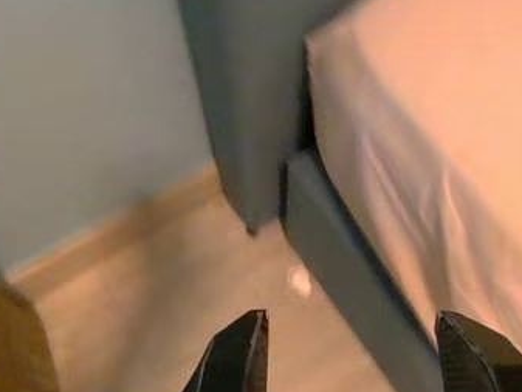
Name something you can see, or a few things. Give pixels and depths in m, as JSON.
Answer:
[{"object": "small pale scrap", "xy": [298, 281], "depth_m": 0.808}]

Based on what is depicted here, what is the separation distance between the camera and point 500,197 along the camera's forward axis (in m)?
0.370

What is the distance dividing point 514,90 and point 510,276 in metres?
0.131

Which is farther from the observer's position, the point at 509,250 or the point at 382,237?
the point at 382,237

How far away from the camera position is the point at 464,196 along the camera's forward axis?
1.243ft

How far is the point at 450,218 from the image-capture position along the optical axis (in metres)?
0.385

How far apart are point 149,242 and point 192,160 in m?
0.123

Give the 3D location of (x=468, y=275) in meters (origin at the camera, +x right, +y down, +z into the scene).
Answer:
(0.129, 0.049, 0.379)

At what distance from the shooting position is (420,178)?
0.400m

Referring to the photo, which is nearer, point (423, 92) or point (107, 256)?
point (423, 92)

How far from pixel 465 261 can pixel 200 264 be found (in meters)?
0.492

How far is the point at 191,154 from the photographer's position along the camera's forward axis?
0.837 m

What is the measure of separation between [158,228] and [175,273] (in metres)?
0.067

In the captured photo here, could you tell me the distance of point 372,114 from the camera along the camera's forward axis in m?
0.426

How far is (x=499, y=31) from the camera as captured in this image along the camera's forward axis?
17.11 inches

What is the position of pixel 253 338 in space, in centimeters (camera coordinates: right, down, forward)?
(-0.1, 2.2, 9.6)

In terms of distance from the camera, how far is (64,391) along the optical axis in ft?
2.562
